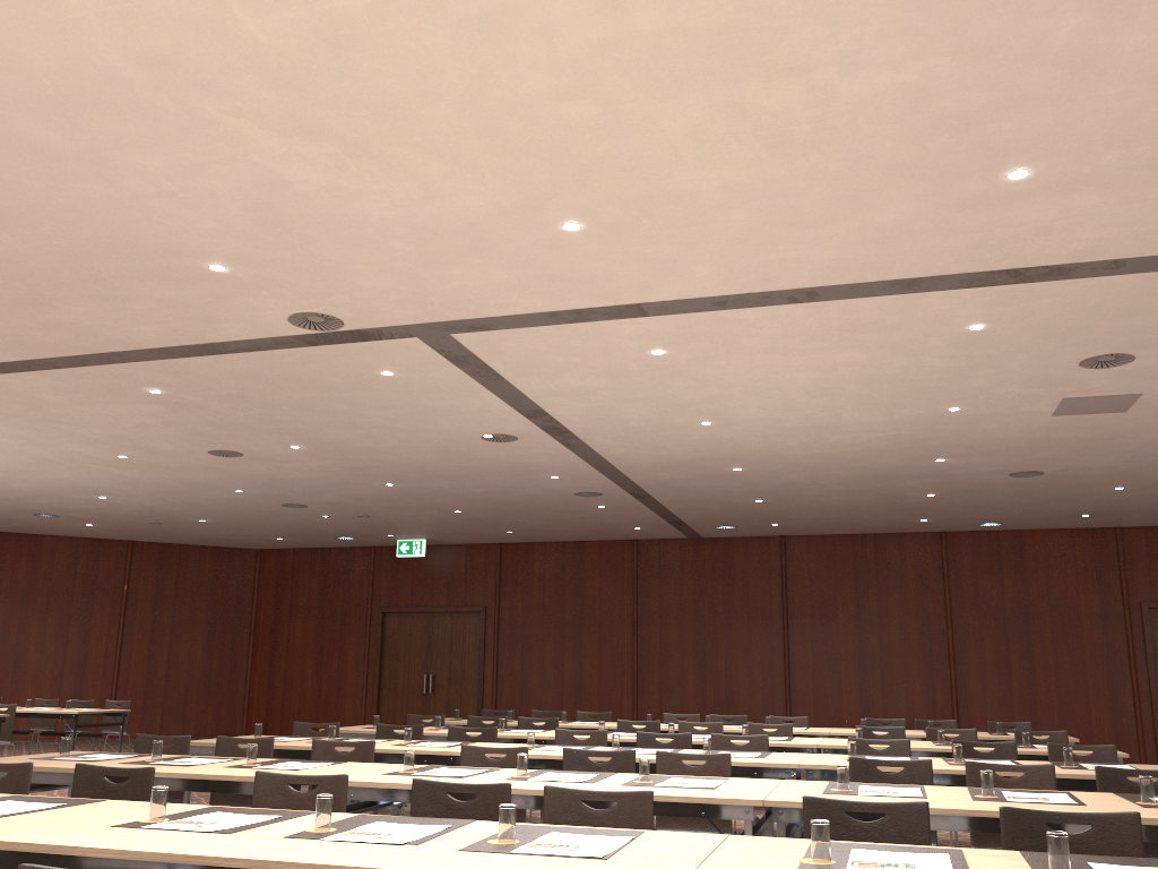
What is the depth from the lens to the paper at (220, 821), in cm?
351.7
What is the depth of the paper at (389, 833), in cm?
332.5
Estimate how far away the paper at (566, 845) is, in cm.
314.0
